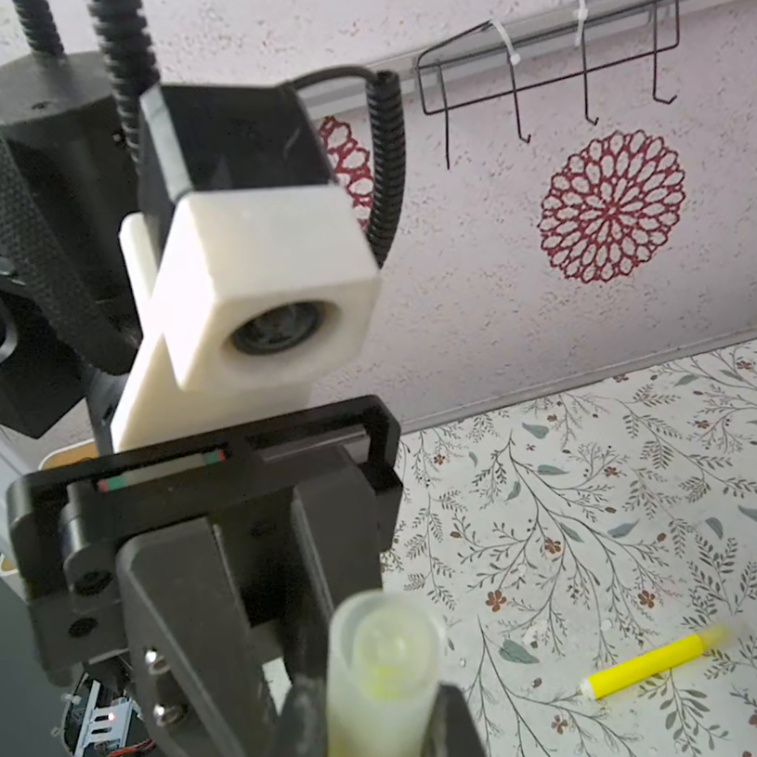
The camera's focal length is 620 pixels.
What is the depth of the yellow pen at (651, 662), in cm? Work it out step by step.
Actual size ≈ 12.7 cm
Edges: (583, 692), (728, 630)
Size in the image = √((728 − 583)² + (692 − 630)²) = 158 px
Distance from the camera = focal length × actual size ÷ size in the image = 620 × 12.7 ÷ 158 = 49.8 cm
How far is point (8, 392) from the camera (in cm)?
23.3
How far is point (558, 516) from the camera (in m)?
0.611
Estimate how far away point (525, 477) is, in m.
0.659
